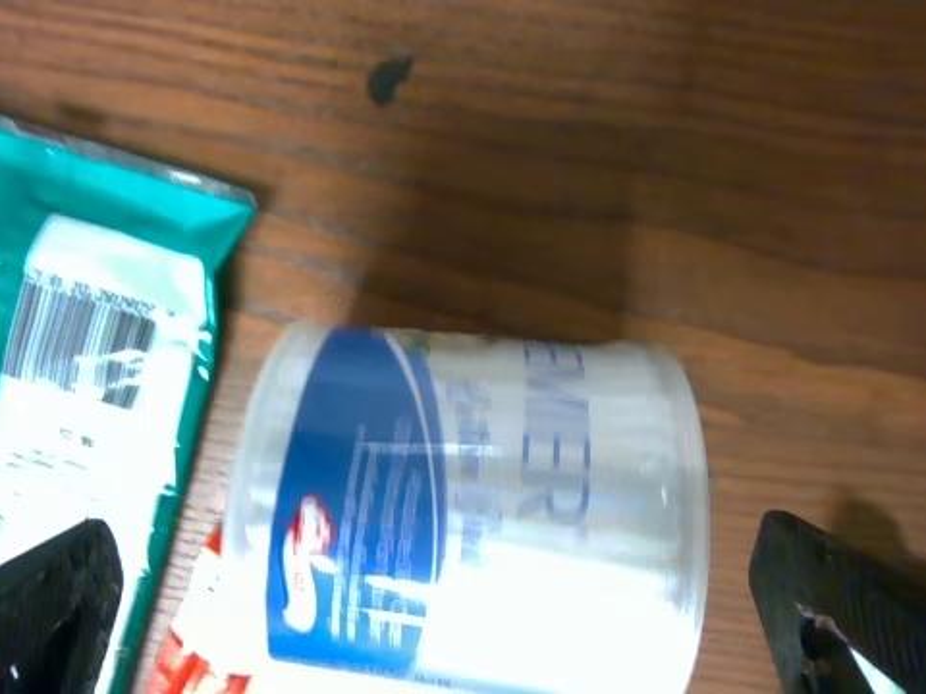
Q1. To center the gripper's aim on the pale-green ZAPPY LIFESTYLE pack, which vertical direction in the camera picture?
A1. up

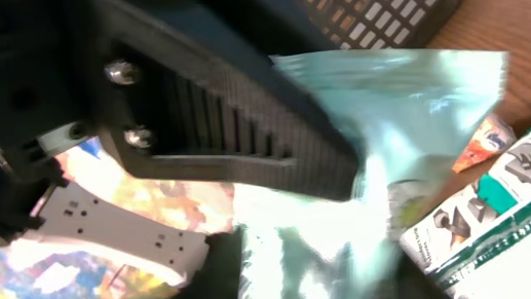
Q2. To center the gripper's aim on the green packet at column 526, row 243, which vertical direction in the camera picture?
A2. down

